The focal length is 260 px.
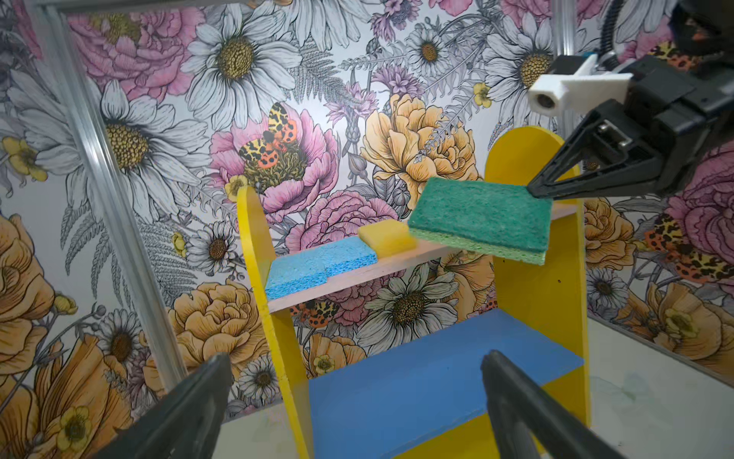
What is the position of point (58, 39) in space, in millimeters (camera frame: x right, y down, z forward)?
(-593, -335, 509)

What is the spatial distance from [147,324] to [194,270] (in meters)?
0.14

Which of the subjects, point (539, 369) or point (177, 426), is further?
point (539, 369)

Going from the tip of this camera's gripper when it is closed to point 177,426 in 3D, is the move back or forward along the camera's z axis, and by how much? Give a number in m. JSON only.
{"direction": "back", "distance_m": 0.028}

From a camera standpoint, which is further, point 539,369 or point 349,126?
point 349,126

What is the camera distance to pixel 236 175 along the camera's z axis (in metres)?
0.64

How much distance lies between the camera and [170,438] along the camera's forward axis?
6.4cm

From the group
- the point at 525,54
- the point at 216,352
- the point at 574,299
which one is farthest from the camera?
the point at 525,54

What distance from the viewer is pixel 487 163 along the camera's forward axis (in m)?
0.57

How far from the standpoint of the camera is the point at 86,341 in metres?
0.46

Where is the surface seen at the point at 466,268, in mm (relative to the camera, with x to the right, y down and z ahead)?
(336, 137, 793)

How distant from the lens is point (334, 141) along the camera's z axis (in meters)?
0.68

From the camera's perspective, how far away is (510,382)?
81 millimetres

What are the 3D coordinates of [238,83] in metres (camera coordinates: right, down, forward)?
(-0.285, -0.307, 0.617)

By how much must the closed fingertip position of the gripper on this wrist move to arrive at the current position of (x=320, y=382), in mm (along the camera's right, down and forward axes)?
(-78, 264, 442)

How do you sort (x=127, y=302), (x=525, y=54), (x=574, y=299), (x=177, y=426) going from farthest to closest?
1. (x=525, y=54)
2. (x=127, y=302)
3. (x=574, y=299)
4. (x=177, y=426)

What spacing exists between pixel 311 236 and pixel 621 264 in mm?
869

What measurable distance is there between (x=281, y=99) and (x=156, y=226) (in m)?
0.41

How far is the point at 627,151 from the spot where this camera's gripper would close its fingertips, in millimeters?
248

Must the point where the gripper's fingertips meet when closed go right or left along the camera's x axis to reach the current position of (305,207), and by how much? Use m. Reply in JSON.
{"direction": "left", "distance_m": 0.138}

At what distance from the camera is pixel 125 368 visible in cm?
52.7

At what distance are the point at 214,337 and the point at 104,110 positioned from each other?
553 mm

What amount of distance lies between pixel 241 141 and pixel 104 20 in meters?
0.35

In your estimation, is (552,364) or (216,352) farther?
(216,352)

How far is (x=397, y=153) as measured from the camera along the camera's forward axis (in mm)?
711

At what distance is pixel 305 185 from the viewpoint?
2.215ft

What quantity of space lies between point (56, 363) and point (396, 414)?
54.5 cm
